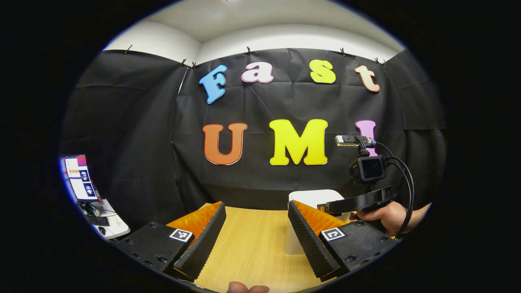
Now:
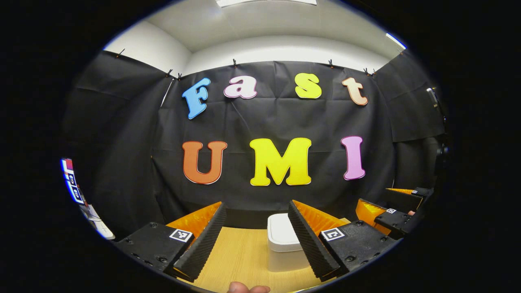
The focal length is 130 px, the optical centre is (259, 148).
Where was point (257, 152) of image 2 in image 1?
[277, 133]
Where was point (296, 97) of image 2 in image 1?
[312, 81]
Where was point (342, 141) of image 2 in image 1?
[357, 124]
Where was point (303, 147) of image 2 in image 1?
[320, 128]
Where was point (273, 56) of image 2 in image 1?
[286, 43]
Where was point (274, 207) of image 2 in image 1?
[292, 187]
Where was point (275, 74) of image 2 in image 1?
[290, 60]
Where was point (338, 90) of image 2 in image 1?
[351, 76]
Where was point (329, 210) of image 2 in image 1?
[345, 191]
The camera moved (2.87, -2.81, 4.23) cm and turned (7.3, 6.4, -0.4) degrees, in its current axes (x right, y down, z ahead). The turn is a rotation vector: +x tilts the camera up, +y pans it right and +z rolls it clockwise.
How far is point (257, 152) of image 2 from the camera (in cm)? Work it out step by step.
In image 1: (277, 133)
Lens distortion: small
Corrected for the turn = (277, 133) rotated by (-7.3, -6.4, 0.4) degrees = (262, 150)
Shift in x = 262 - 257 = 5 px, too small to triangulate
Estimated depth ≈ 69.6 cm
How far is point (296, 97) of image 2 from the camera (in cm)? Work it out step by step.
In image 1: (312, 81)
Lens distortion: too large to triangulate
Estimated depth ≈ 73.3 cm
